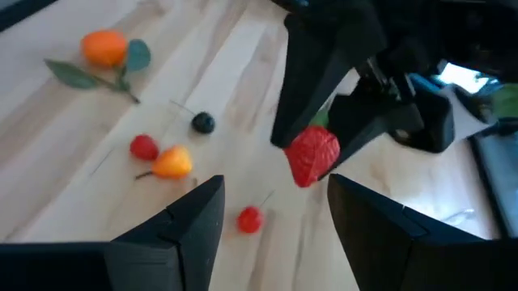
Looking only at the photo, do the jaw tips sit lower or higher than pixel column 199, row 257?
Higher.
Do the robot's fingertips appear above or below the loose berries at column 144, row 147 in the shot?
Below.
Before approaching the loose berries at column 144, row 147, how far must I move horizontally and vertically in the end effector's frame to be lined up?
Left 11.5 cm and down 3.2 cm.
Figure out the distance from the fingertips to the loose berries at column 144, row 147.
17.5 cm.
